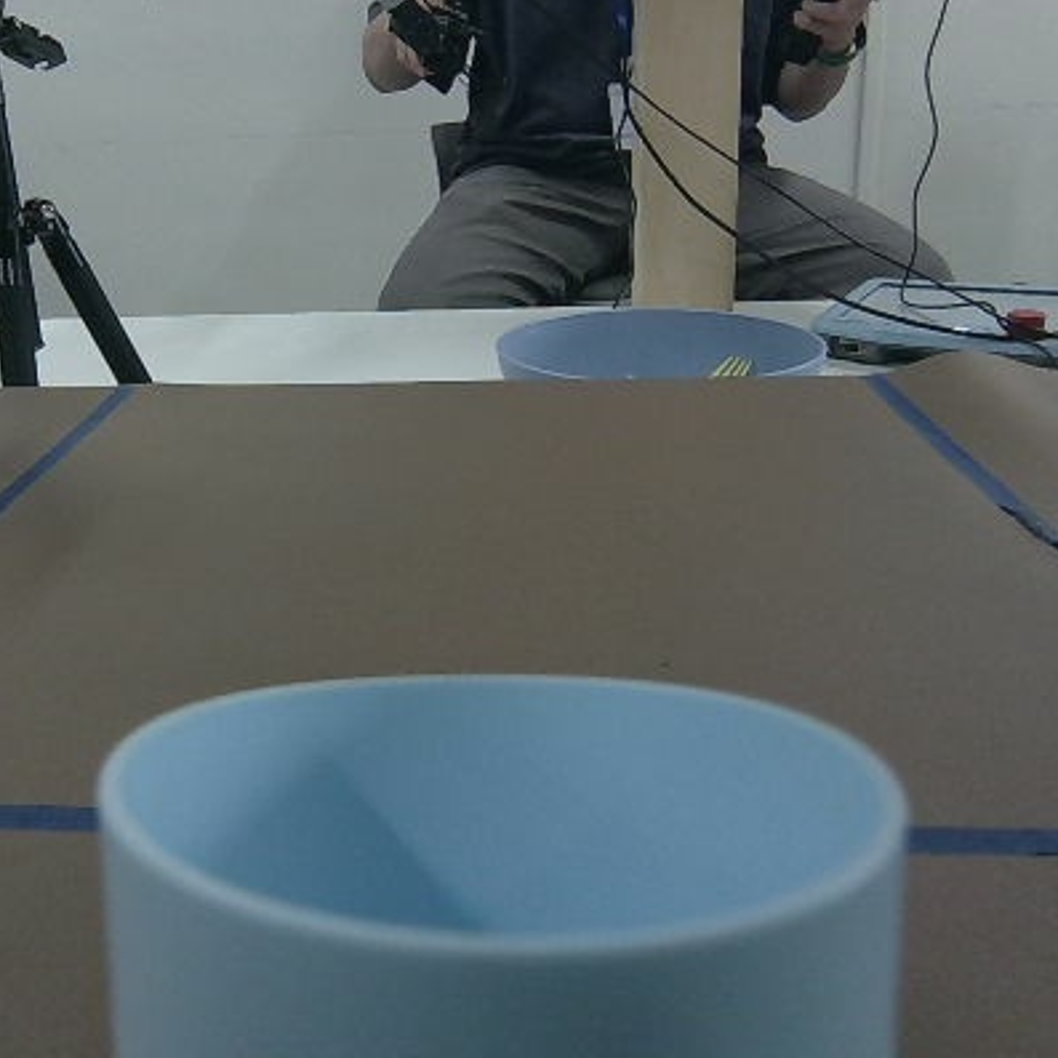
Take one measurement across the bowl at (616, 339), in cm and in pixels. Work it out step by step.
Physical size ≈ 19.9 cm
Opposite edges: (496, 346), (821, 340)
Size in the image = √((821 − 496)² + (346 − 340)²) = 325 px
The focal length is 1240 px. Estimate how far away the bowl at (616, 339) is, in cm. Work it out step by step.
Distance = focal length × physical size ÷ size in the image = 1240 × 19.9 ÷ 325 = 75.9 cm
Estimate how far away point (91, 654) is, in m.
0.388
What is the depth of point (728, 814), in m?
0.175
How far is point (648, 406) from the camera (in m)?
0.615
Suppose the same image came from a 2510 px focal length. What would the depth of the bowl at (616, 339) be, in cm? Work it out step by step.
Distance = focal length × physical size ÷ size in the image = 2510 × 19.9 ÷ 325 = 153.7 cm
